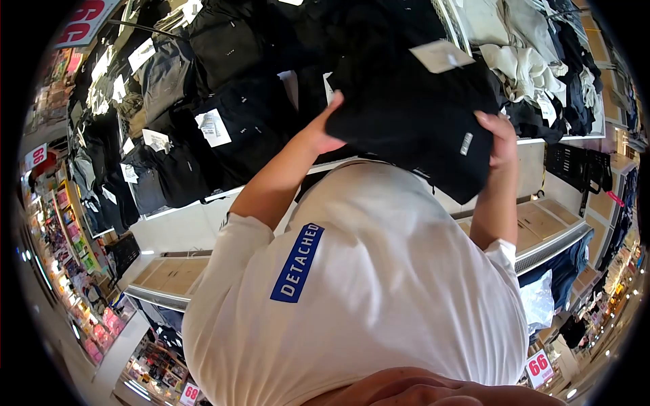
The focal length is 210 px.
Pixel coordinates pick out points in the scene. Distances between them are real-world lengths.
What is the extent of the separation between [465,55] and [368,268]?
357 mm

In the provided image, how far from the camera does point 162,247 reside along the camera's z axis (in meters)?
1.819

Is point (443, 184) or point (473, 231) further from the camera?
point (473, 231)

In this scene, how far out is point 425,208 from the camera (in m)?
0.321

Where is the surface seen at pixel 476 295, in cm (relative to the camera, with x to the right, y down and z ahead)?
(17.2, 11.7, 19.2)

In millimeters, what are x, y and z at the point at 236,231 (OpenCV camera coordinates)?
(-166, 53, 321)

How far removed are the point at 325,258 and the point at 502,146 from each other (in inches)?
11.75

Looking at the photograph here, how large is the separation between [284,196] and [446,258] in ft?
1.013

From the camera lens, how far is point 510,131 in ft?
0.687

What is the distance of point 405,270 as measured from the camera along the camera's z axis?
23.5cm

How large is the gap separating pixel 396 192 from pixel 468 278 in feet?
0.598

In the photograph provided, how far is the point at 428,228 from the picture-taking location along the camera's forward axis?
291 millimetres

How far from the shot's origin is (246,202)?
1.217ft

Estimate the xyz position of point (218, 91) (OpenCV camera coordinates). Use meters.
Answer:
(-0.323, -0.302, 0.455)

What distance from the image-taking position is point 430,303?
19.6 cm

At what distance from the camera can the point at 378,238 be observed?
276mm

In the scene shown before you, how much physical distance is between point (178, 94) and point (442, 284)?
2.655 feet

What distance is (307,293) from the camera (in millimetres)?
194

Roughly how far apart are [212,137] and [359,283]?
585 millimetres

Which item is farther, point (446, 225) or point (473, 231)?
point (473, 231)
